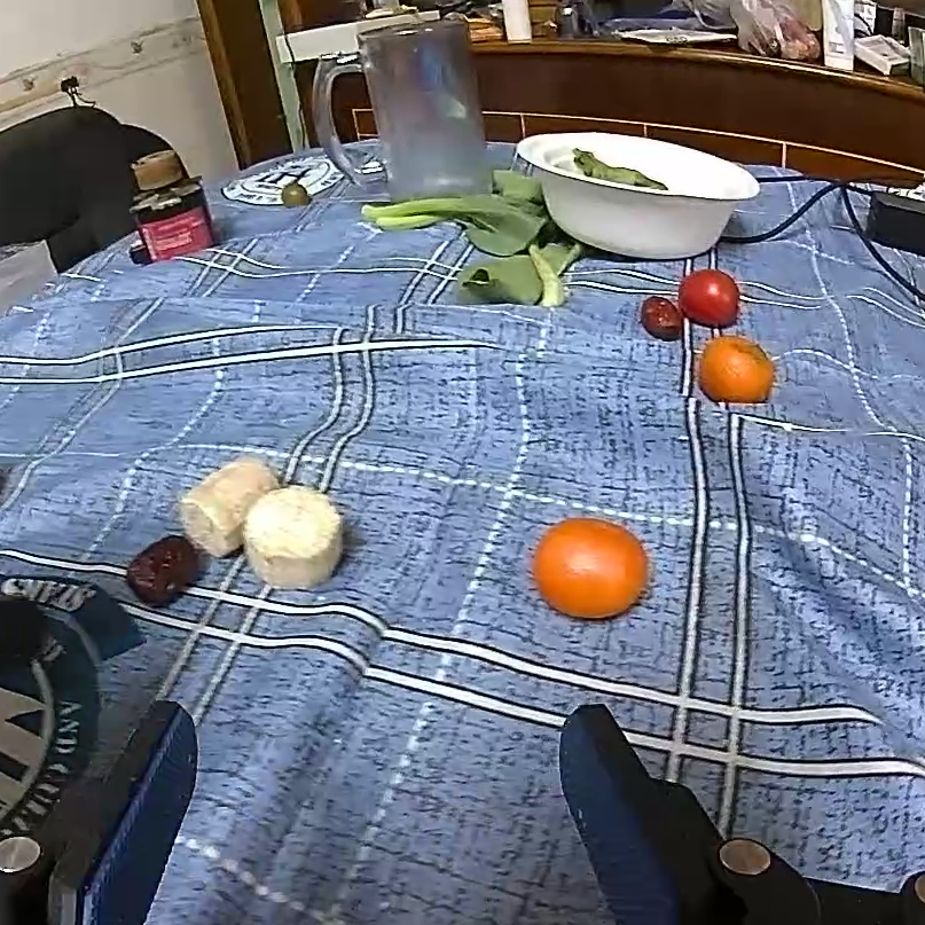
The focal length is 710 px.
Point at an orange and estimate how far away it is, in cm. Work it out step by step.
Pixel: (586, 563)
Endpoints: (532, 568), (648, 568)
Size in pixels = 648 - 532 = 116 px
Physical size ≈ 3.4 cm
Distance from the camera = focal length * physical size / size in pixels = 710 * 3.4 / 116 = 20.8 cm
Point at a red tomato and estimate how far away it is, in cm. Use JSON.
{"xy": [706, 295], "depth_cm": 30.7}
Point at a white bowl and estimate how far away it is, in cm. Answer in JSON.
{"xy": [668, 222], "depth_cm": 34.3}
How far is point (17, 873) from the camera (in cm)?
6.8
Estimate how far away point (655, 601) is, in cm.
20.3
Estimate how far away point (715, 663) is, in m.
0.184
